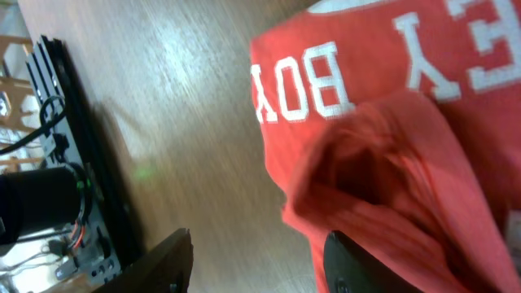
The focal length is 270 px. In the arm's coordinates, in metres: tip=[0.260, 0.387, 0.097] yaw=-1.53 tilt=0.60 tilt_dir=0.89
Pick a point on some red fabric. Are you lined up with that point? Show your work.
Red fabric: at (395, 172)
Going straight down, the gripper lands at: (300, 209)
Offset right in the image: about 0.044 m
Offset up in the image: about 0.020 m
Image right, in the arm's axes = (cos(yaw), sin(yaw)) = (cos(-1.53), sin(-1.53)) = (0.041, -0.999)
Image up, in the arm's axes = (-sin(yaw), cos(yaw)) = (0.999, 0.041)
Move = offset right * image right + offset up * image up = 0.044 * (0.041, -0.999) + 0.020 * (0.999, 0.041) = (0.022, -0.043) m
Target = tip + move = (0.260, 0.387) + (0.022, -0.043) = (0.282, 0.344) m
Length of the move = sqrt(0.022^2 + (-0.043)^2) = 0.048 m
Lined up (within 0.02 m)? 0.048 >= 0.02, so no
